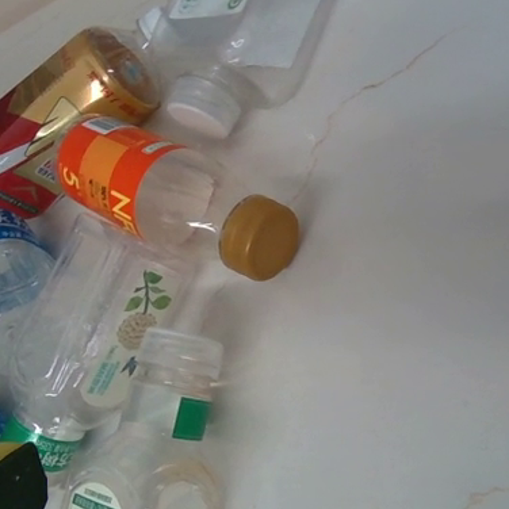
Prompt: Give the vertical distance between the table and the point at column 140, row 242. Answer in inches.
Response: 1.6 in

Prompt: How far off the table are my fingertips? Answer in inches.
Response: 5.5 in

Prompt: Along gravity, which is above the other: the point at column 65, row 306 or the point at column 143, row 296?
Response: The point at column 65, row 306

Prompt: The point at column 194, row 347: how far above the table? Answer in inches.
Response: 1.4 in

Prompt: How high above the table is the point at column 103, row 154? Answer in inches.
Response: 2.4 in

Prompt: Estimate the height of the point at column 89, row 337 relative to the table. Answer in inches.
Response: 1.9 in

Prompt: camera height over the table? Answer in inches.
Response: 8.9 in

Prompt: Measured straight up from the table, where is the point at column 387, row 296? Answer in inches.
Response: 0.0 in

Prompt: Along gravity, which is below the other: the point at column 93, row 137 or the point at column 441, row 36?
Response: The point at column 441, row 36

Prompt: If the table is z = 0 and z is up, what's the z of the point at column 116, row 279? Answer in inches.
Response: 1.9 in

